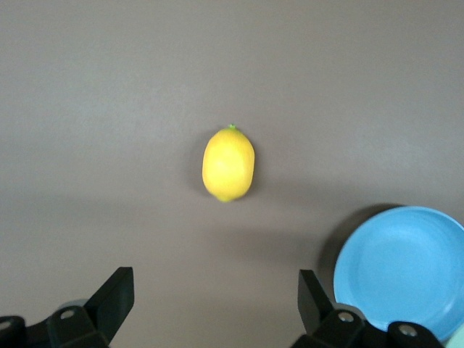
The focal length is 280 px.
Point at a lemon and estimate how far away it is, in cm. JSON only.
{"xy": [229, 152], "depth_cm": 31.9}
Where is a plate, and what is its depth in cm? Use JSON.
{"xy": [400, 264], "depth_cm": 38.1}
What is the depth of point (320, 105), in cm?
36.8
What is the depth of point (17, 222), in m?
0.375
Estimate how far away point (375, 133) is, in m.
0.373
